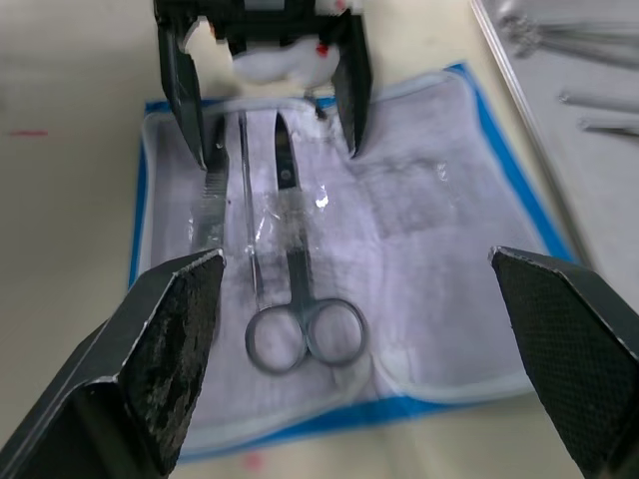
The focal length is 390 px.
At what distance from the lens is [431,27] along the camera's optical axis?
0.823ft

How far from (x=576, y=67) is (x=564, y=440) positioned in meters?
0.260

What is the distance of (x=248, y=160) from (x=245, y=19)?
2.90 inches

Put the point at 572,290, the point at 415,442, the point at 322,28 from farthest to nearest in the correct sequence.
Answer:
the point at 322,28 > the point at 415,442 > the point at 572,290

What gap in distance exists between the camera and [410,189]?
0.555 ft

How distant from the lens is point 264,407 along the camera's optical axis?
0.125m

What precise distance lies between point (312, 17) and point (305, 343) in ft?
0.537

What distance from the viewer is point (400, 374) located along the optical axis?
135mm

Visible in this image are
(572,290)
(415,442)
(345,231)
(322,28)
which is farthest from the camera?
(322,28)

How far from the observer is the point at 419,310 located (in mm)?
143

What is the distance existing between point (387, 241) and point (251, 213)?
0.058m

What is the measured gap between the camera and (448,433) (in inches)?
5.03

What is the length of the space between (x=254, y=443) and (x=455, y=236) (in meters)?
0.107

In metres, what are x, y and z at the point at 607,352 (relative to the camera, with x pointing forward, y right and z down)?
(0.061, 0.046, 0.018)

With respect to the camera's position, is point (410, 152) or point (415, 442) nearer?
point (415, 442)

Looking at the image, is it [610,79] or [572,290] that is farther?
[610,79]

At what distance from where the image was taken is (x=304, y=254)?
0.511 ft

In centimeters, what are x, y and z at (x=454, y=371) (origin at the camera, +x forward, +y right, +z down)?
(13.6, 4.8, 4.7)

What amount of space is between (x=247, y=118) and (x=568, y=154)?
16.5 cm

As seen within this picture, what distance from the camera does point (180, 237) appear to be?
0.156 m

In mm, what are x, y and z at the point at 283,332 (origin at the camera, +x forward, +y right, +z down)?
(137, -12, 34)

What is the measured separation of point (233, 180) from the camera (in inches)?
6.93

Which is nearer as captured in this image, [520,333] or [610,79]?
[520,333]
